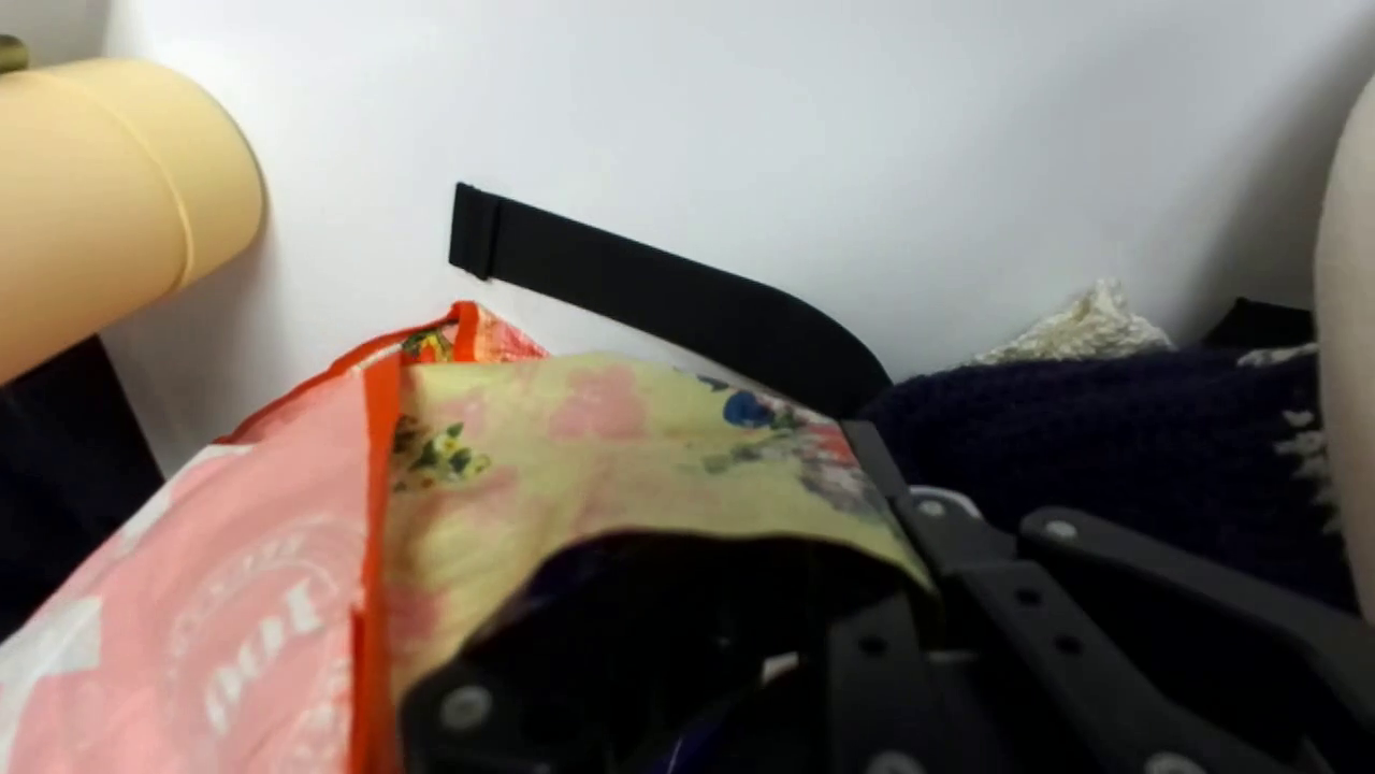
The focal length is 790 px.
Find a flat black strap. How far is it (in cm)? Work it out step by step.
Location: (666, 281)
Edge pixels: (654, 336), (684, 258)
Size in the image = sqrt((684 - 654)**2 + (336 - 258)**2) = 84 px
Actual size ~ 3.8 cm
Distance from the camera = focal length * actual size / size in the image = 790 * 3.8 / 84 = 35.7 cm
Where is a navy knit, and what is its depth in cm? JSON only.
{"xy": [1032, 450], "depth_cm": 23.3}
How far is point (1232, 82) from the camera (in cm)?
25.4
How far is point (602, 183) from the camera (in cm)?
31.9
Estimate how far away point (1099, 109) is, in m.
0.266
